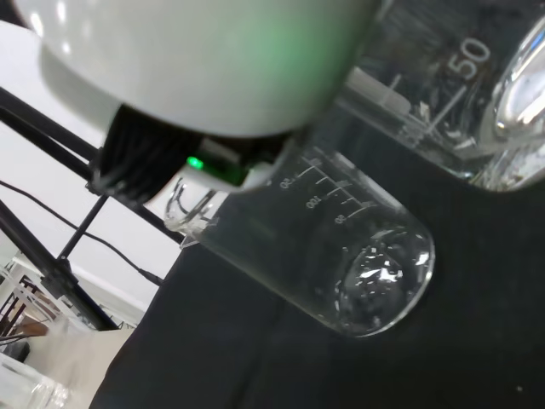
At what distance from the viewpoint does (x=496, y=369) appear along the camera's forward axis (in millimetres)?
165

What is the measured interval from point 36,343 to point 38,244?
12.59 inches

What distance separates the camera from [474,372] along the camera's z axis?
0.561 feet

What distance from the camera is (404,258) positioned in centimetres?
23.1

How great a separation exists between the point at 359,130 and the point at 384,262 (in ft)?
0.441

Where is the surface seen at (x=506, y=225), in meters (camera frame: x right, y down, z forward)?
(0.087, 0.007, 0.198)

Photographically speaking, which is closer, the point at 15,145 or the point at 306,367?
the point at 306,367

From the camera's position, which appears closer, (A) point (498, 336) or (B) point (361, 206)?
(A) point (498, 336)

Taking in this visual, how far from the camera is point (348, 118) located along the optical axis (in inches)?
14.85

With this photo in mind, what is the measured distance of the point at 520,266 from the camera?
0.596 feet

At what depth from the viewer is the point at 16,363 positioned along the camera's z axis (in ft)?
1.873

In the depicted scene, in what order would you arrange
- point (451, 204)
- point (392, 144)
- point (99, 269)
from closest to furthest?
point (451, 204) < point (392, 144) < point (99, 269)

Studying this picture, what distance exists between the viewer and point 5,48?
1.442m

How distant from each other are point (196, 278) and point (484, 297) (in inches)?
11.23

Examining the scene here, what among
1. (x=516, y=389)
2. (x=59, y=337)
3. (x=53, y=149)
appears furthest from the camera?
(x=53, y=149)

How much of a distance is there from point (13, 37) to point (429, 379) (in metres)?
1.575

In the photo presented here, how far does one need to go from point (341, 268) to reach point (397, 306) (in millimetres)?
42

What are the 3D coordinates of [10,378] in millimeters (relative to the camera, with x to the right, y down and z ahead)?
(-274, 180, 546)

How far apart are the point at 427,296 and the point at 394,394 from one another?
4.1 centimetres

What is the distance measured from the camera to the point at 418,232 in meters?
0.232

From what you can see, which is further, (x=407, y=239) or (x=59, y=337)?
(x=59, y=337)

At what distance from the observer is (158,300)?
474 mm

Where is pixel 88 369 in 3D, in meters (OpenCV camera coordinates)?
(-0.190, 0.167, 0.536)
